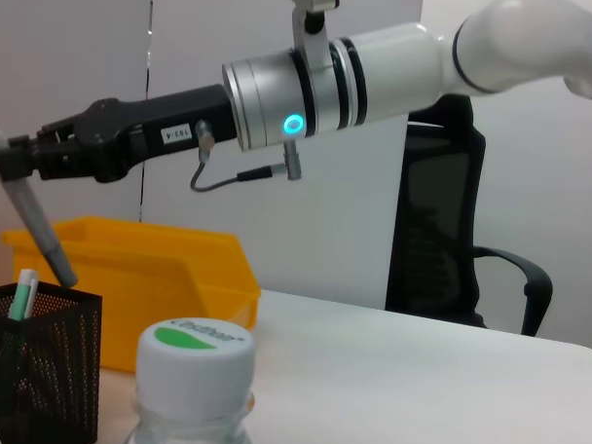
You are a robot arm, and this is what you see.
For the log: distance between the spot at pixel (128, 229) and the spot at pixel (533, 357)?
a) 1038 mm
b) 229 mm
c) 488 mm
c
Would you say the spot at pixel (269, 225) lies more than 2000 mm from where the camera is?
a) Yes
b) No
b
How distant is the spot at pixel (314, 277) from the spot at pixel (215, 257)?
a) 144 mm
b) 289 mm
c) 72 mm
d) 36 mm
b
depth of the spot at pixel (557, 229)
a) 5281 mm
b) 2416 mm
b
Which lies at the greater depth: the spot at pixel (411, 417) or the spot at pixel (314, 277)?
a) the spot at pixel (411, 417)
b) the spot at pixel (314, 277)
b
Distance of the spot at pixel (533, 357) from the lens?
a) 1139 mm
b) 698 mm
b
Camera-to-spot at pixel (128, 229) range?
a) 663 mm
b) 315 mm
a
